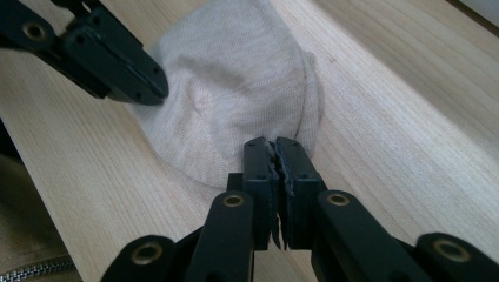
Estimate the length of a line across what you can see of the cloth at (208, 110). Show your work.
True span: about 7.0 cm
Endpoints: (153, 147), (300, 50)
Apparent span = sqrt((300 - 153)^2 + (147 - 50)^2) = 176 px
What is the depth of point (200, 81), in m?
0.099
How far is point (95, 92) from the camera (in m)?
0.096
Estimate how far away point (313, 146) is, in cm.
10.6
